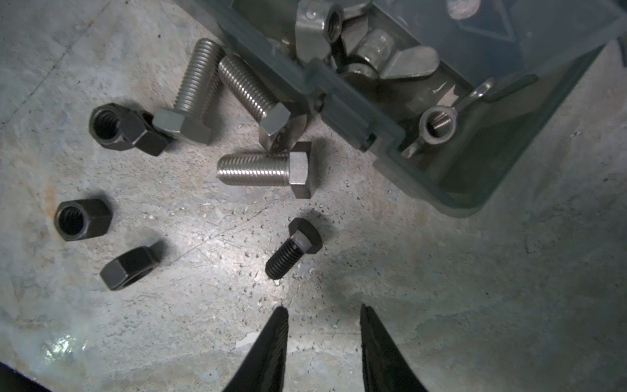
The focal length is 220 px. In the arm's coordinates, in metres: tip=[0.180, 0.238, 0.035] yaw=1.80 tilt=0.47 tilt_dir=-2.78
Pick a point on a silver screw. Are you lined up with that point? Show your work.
Silver screw: pixel (281, 119)
Where the gripper would land: (322, 289)
Gap right in the picture ≈ -0.017 m
Gap up in the picture ≈ 0.082 m
Picture right, in the arm's axes = (cos(yaw), sin(yaw)) = (cos(1.80), sin(1.80)) = (-0.227, 0.974)
Picture up, in the arm's axes = (-sin(yaw), cos(yaw)) = (-0.974, -0.227)
Move = gap right · picture right + gap up · picture up = -0.017 · (-0.227, 0.974) + 0.082 · (-0.974, -0.227) = (-0.076, -0.035) m
Goal = tip + move = (0.180, 0.238) + (-0.076, -0.035) = (0.104, 0.203) m
Distance to move = √((-0.076)² + (-0.035)²) = 0.084 m
Lined up (within 0.02 m)? 0.084 ≥ 0.02, so no
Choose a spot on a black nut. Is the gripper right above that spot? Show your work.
Black nut: pixel (83, 217)
Where the gripper would land: (322, 289)
Gap right in the picture ≈ -0.128 m
Gap up in the picture ≈ 0.038 m
Picture right, in the arm's axes = (cos(yaw), sin(yaw)) = (cos(1.80), sin(1.80)) = (-0.227, 0.974)
Picture up, in the arm's axes = (-sin(yaw), cos(yaw)) = (-0.974, -0.227)
Move = gap right · picture right + gap up · picture up = -0.128 · (-0.227, 0.974) + 0.038 · (-0.974, -0.227) = (-0.008, -0.133) m
Goal = tip + move = (0.180, 0.238) + (-0.008, -0.133) = (0.172, 0.105) m
Distance to move = √((-0.008)² + (-0.133)²) = 0.133 m
Lined up (within 0.02 m)? 0.133 ≥ 0.02, so no
